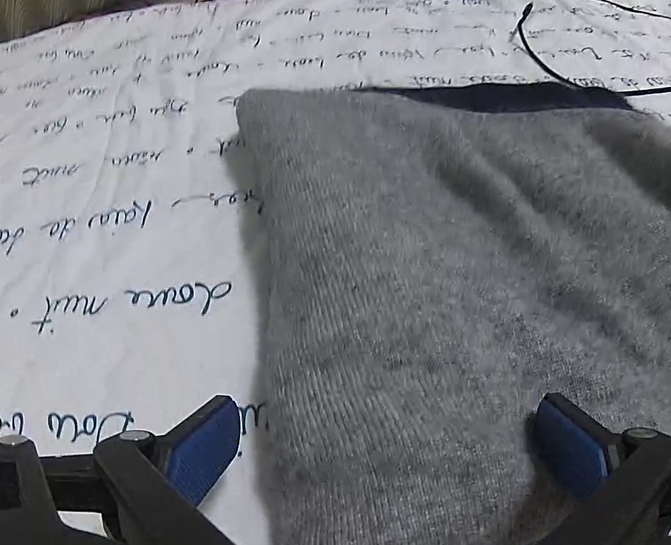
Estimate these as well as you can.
Which sits in front relative to the camera, the bed sheet seen at column 22, row 222 or the surface at column 478, row 384? The surface at column 478, row 384
If I'm looking through this camera, how far away is the surface at column 351, row 240? Approx. 195 mm
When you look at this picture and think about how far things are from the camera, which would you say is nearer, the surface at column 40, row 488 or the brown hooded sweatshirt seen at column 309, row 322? No brown hooded sweatshirt in view
Determine whether the surface at column 350, row 234 is positioned farther from the camera than the surface at column 235, row 494. Reply YES or NO. YES
